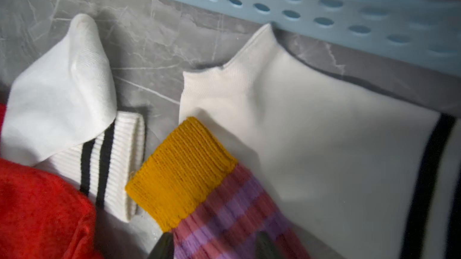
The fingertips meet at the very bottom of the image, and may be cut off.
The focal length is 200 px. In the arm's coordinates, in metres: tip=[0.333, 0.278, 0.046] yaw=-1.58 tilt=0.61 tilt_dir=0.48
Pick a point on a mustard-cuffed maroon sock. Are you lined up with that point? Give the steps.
Mustard-cuffed maroon sock: pixel (201, 189)
Spot straight below the gripper: (217, 231)
Error right in the picture: about -0.009 m
Error up in the picture: about 0.020 m
Picture right, in the arm's axes = (cos(yaw), sin(yaw)) = (cos(-1.58), sin(-1.58)) = (-0.009, -1.000)
Picture up, in the arm's axes = (-sin(yaw), cos(yaw)) = (1.000, -0.009)
Move = error right * picture right + error up * picture up = -0.009 * (-0.009, -1.000) + 0.020 * (1.000, -0.009) = (0.020, 0.009) m
Goal = tip + move = (0.333, 0.278) + (0.020, 0.009) = (0.353, 0.287) m
Length of the move = sqrt(0.020^2 + 0.009^2) = 0.022 m
Lined up (within 0.02 m)? 0.022 >= 0.02, so no
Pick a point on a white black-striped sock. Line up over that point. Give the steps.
White black-striped sock: pixel (331, 147)
Spot straight below the gripper: (217, 231)
Error right in the picture: about 0.059 m
Error up in the picture: about 0.043 m
Picture right, in the arm's axes = (cos(yaw), sin(yaw)) = (cos(-1.58), sin(-1.58)) = (-0.009, -1.000)
Picture up, in the arm's axes = (-sin(yaw), cos(yaw)) = (1.000, -0.009)
Move = error right * picture right + error up * picture up = 0.059 * (-0.009, -1.000) + 0.043 * (1.000, -0.009) = (0.042, -0.059) m
Goal = tip + move = (0.333, 0.278) + (0.042, -0.059) = (0.375, 0.219) m
Length of the move = sqrt(0.042^2 + (-0.059)^2) = 0.072 m
Lined up before the move (within 0.02 m)? 0.072 >= 0.02, so no
